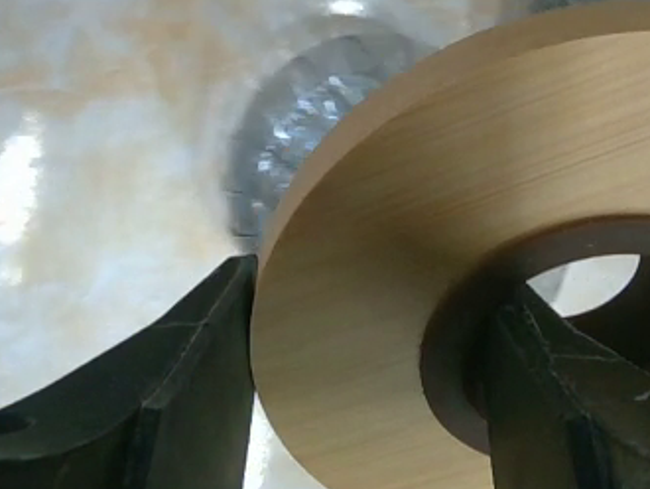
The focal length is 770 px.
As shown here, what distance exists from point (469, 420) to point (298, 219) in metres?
0.054

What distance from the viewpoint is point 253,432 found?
1.152ft

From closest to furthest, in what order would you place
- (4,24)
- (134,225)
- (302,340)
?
(302,340), (4,24), (134,225)

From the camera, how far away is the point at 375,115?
0.360 feet

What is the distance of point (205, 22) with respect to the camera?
0.872 feet

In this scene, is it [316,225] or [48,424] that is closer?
[48,424]

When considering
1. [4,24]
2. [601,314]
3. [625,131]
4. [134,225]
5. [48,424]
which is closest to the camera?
[48,424]

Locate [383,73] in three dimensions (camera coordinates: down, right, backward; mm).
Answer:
(-66, 23, -294)

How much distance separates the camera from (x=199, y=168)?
28.8 centimetres

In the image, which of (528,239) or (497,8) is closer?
(528,239)

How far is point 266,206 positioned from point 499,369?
194mm

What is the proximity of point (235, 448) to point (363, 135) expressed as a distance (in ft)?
0.173

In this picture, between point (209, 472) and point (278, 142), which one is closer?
point (209, 472)

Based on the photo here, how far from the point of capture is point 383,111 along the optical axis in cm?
10.9

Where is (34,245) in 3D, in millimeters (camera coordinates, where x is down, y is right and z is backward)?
(0, -103, -280)

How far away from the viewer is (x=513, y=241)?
0.383 ft

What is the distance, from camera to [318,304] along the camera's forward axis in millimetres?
125

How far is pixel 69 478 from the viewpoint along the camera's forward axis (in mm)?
59

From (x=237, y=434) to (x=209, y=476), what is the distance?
1.8cm

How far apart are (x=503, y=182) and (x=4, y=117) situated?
20.0 cm

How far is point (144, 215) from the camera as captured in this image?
28.9 cm

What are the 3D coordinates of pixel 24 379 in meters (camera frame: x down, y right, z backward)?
(0.051, -0.113, -0.301)

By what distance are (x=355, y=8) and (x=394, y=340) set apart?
0.183 meters
